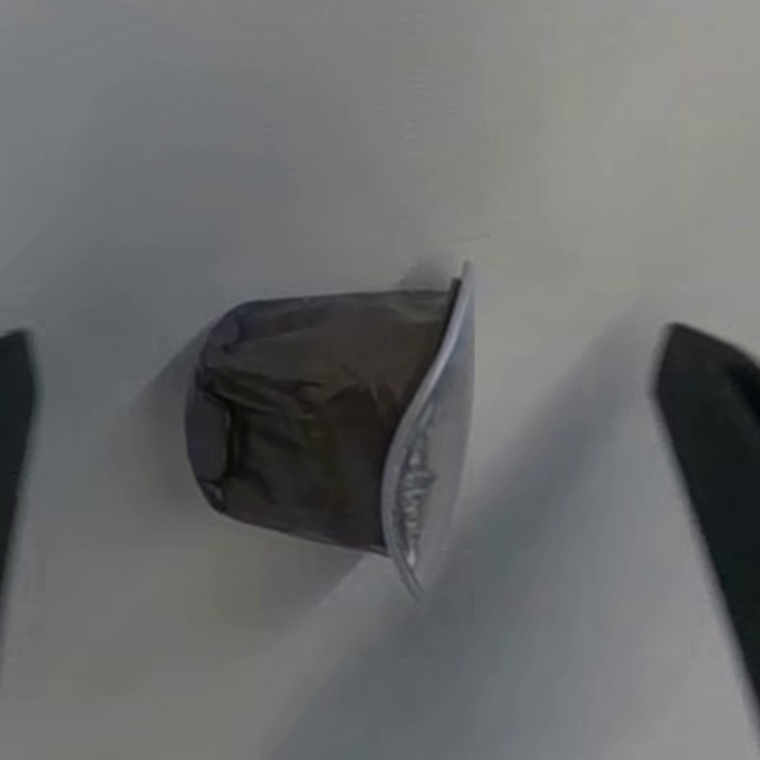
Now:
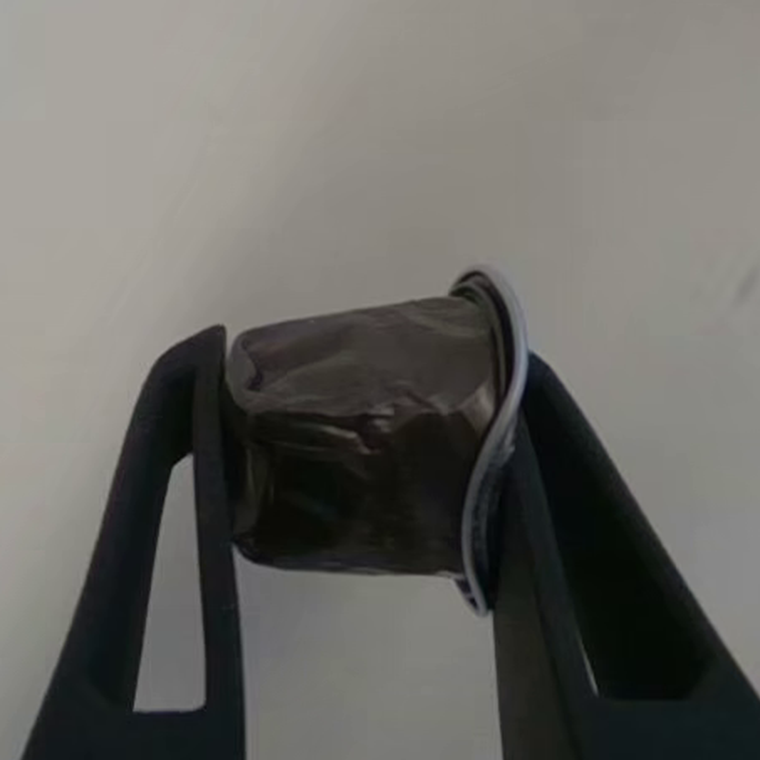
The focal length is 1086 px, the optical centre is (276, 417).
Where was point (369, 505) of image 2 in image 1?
on the gripper
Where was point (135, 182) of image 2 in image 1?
out of view
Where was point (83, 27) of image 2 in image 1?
out of view
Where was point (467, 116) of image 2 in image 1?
out of view
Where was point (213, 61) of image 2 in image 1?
out of view
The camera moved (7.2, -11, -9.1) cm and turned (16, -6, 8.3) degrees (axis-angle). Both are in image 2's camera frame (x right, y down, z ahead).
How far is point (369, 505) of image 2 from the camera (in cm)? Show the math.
In image 1: it moves with the camera, so can't triangulate
Depth ≈ 10.9 cm
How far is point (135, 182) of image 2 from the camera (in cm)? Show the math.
In image 1: out of view, so can't triangulate
Depth ≈ 19.3 cm
